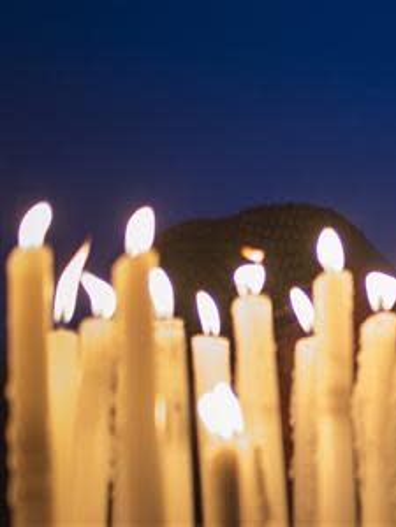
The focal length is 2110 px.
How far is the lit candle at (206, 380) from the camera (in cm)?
126.5
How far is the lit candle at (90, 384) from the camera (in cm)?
115.7
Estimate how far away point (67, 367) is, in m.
1.257
